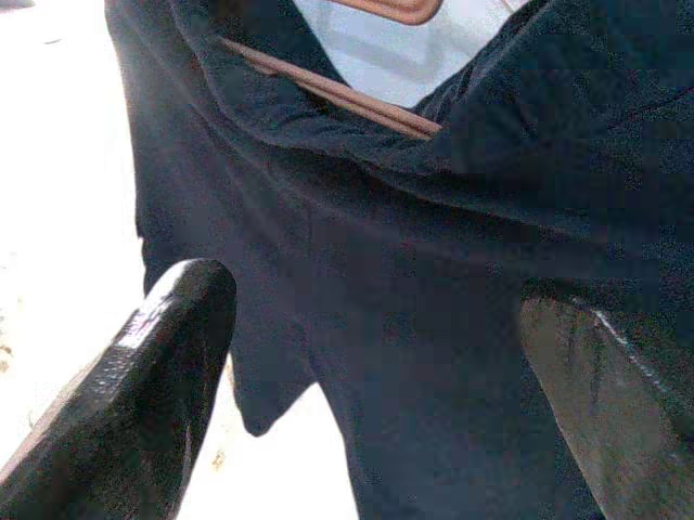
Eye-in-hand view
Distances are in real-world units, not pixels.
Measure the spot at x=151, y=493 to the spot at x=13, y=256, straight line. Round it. 110 cm
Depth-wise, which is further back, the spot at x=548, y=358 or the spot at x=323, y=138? the spot at x=323, y=138
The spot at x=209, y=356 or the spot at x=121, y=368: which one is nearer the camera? the spot at x=121, y=368
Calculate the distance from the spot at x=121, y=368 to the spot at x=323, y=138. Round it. 11 cm
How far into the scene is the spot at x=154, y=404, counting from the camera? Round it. 6 cm
